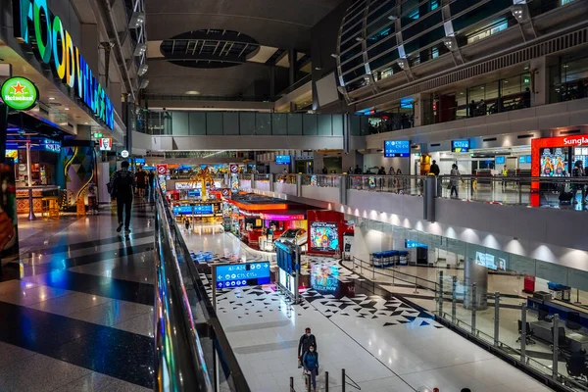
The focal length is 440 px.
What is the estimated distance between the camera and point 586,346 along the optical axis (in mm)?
10797

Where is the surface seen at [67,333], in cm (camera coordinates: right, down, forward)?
(-165, 100, 320)

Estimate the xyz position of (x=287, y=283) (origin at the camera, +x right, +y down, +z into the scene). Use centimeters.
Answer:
(-26, 362, 1819)

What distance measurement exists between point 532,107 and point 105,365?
20.4 m

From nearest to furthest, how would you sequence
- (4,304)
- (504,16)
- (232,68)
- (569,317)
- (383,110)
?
(4,304) < (569,317) < (504,16) < (383,110) < (232,68)

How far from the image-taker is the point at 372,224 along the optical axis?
975 inches

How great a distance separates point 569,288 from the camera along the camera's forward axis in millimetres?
17062

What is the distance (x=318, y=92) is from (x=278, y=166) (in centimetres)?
1343

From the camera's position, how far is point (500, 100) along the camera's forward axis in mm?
21234

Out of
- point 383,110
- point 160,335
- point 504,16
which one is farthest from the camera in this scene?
point 383,110

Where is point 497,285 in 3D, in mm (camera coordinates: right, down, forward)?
(9533, 4204, 20656)

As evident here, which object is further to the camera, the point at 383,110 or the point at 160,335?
the point at 383,110

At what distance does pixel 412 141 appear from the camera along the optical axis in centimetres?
2909

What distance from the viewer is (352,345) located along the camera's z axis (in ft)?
43.6

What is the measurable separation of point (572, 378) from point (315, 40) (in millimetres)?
37557

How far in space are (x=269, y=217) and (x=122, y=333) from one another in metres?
24.6

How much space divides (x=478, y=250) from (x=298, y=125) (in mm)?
21307

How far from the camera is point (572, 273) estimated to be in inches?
477

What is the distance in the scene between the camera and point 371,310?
16.8 meters

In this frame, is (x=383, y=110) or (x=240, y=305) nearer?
(x=240, y=305)

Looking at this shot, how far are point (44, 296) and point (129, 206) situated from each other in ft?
13.6

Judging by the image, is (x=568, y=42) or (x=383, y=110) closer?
(x=568, y=42)

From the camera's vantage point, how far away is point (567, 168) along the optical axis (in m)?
17.0
